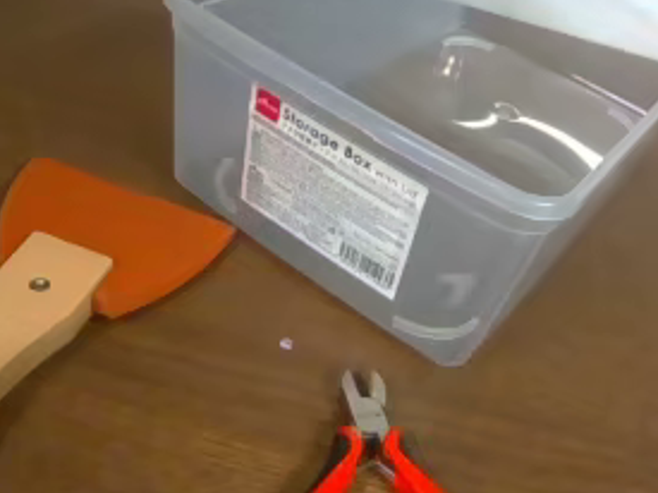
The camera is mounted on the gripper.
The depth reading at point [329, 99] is 27.1cm.
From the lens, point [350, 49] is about 44.8cm away.
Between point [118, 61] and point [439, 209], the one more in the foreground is point [439, 209].
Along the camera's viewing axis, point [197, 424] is 28.0cm out.
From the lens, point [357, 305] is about 32.6cm away.
